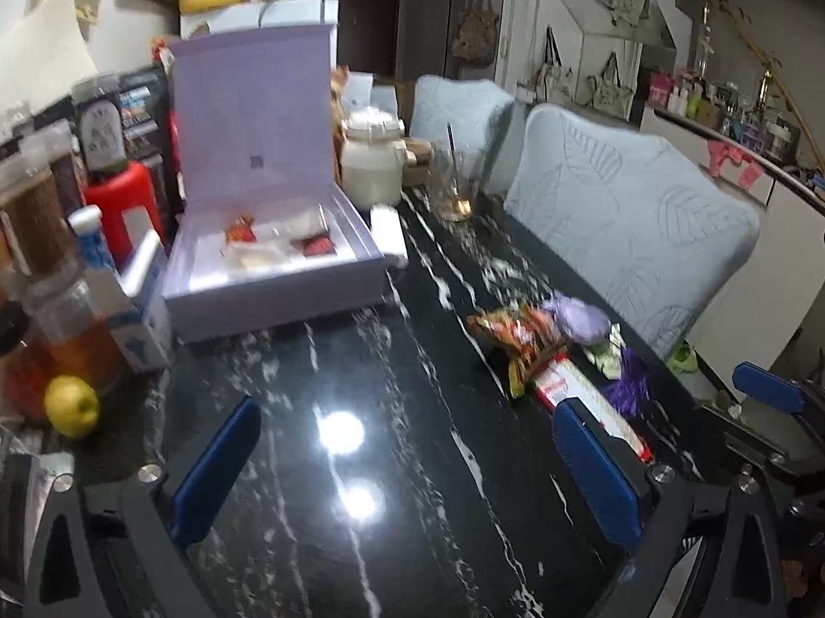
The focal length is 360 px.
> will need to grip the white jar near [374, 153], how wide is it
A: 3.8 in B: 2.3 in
A: 3.8 in
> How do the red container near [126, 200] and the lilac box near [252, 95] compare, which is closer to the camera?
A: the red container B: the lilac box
A: the red container
